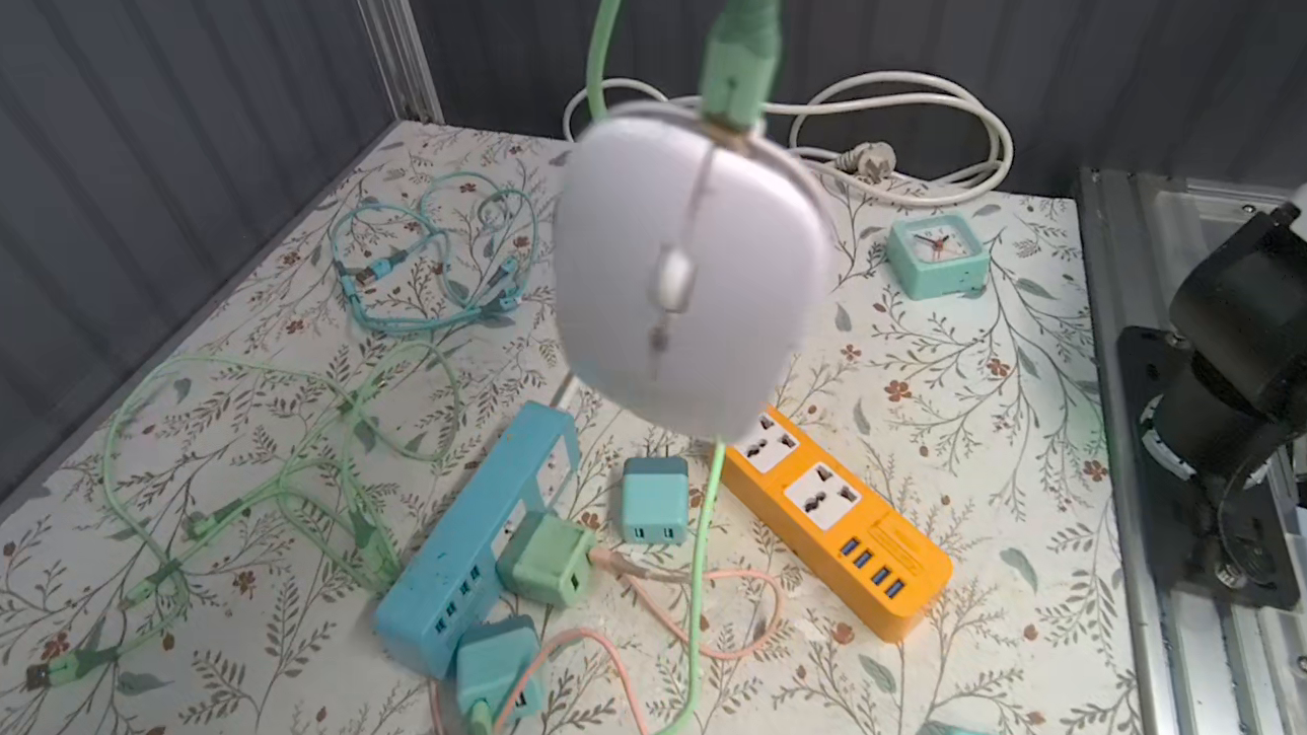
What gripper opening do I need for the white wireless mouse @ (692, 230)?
Measured across, the white wireless mouse @ (692, 230) comes to 0.048 m.
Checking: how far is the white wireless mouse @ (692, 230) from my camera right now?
The white wireless mouse @ (692, 230) lies at roughly 0.111 m from the camera.
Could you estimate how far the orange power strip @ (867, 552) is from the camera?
Along the camera's viewing axis, the orange power strip @ (867, 552) is 0.381 m out.
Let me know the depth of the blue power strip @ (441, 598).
The range from the camera to the blue power strip @ (441, 598) is 0.351 m.
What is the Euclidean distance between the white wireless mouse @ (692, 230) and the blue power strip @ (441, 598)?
As the crow flies, the white wireless mouse @ (692, 230) to the blue power strip @ (441, 598) is 0.295 m.
